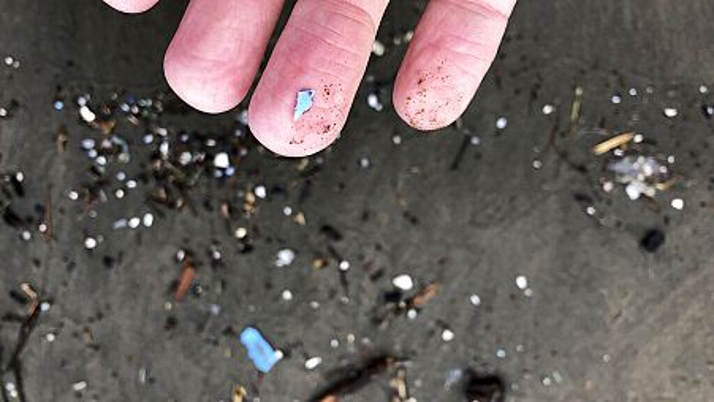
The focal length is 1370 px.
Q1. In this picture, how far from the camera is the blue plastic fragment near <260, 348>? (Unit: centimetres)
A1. 29.5 centimetres

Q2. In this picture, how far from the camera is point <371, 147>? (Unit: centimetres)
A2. 29.7 centimetres

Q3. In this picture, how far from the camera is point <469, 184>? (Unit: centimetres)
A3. 29.7 centimetres

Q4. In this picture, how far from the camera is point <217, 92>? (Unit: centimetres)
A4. 26.2 centimetres

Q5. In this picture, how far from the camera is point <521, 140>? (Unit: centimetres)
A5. 29.7 centimetres

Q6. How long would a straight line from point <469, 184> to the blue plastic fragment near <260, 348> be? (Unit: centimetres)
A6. 5.7 centimetres

